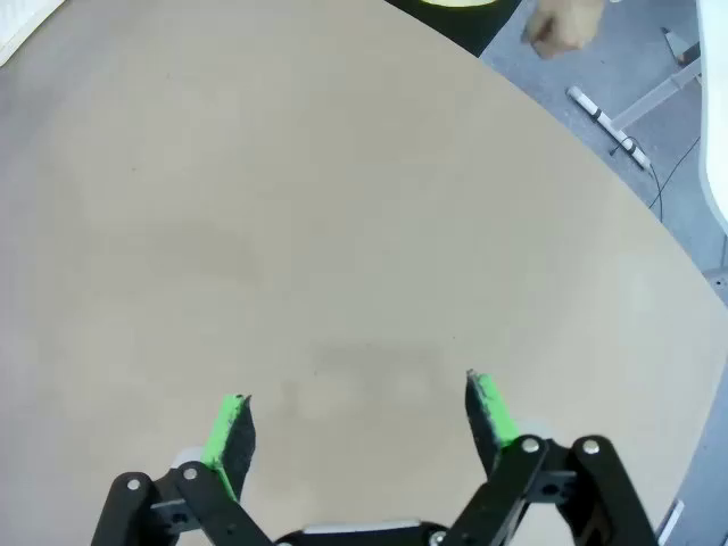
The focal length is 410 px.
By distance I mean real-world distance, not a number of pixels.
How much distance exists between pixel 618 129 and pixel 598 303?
146.9cm

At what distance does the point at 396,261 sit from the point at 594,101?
1606 millimetres

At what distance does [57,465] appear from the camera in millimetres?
218

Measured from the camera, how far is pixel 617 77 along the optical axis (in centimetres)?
144.3

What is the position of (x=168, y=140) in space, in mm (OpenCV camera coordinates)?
(-142, -102, 263)

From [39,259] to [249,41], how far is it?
0.777ft

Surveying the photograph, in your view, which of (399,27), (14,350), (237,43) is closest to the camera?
(14,350)

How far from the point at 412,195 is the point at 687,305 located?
1.062ft

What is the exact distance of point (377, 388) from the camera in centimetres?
26.9

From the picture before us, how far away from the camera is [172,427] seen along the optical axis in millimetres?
241

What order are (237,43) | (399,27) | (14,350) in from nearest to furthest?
1. (14,350)
2. (237,43)
3. (399,27)

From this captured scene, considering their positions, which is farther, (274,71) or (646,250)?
(646,250)

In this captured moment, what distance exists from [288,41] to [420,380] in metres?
0.282

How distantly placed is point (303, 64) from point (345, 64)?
34mm

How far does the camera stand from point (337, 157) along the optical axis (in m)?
0.284

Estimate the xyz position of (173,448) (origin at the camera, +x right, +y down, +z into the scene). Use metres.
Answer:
(-0.128, 0.113, 0.238)

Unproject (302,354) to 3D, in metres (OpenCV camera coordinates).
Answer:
(-0.040, 0.048, 0.263)

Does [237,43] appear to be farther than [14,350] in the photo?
Yes

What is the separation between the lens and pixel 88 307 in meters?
0.239

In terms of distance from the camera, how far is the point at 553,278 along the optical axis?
0.305 metres

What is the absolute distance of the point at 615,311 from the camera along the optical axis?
31.4 centimetres

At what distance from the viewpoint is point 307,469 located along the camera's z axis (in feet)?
0.831

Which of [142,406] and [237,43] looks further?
[237,43]
